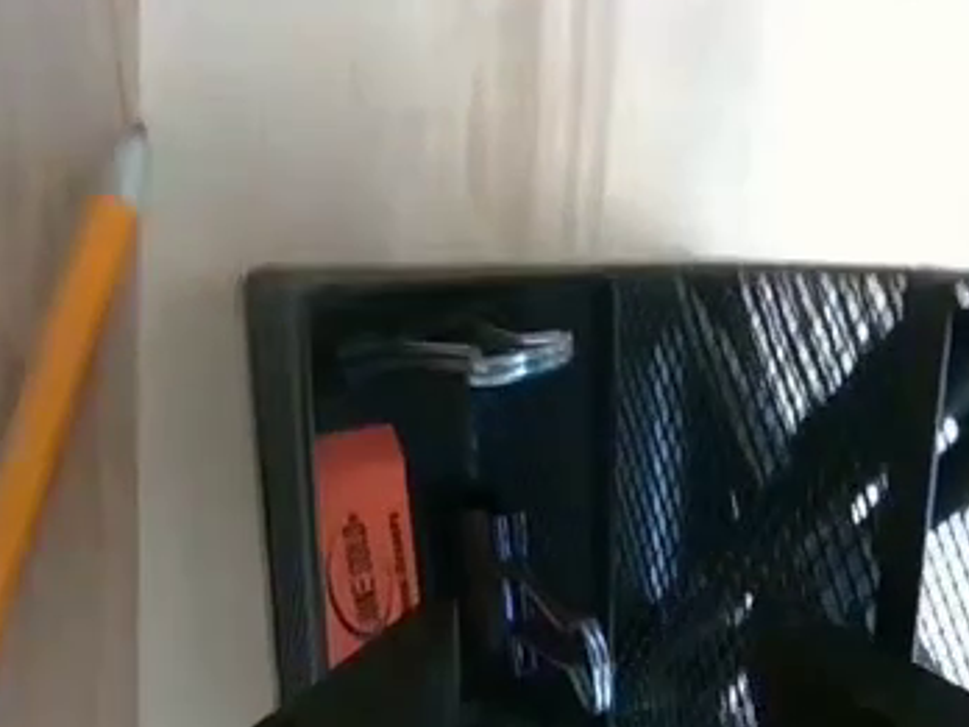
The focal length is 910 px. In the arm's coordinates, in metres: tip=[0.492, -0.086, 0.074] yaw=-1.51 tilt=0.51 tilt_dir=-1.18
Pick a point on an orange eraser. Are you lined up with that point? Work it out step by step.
Orange eraser: at (355, 541)
Going straight down, the gripper lands at: (416, 509)
Gap right in the image: about -0.012 m
Gap up in the image: about -0.004 m
Image right, in the arm's axes = (cos(yaw), sin(yaw)) = (cos(-1.51), sin(-1.51)) = (0.061, -0.998)
Image up, in the arm's axes = (-sin(yaw), cos(yaw)) = (0.998, 0.061)
Move = gap right * image right + gap up * image up = -0.012 * (0.061, -0.998) + (-0.004) * (0.998, 0.061) = (-0.005, 0.012) m
Goal = tip + move = (0.492, -0.086) + (-0.005, 0.012) = (0.487, -0.074) m
Length of the move = sqrt((-0.005)^2 + 0.012^2) = 0.013 m
Lined up (within 0.02 m)? 0.013 < 0.02, so yes
